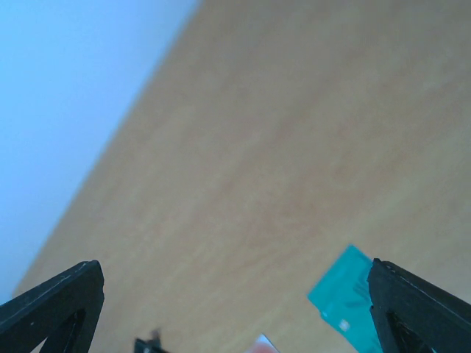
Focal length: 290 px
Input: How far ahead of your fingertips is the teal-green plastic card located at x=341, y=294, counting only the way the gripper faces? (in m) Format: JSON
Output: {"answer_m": 0.161}
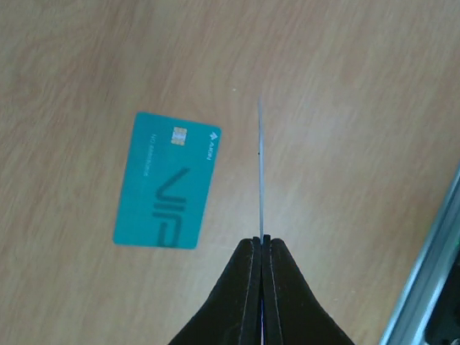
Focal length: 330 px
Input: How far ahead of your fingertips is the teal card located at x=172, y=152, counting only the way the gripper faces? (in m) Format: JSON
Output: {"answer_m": 0.113}
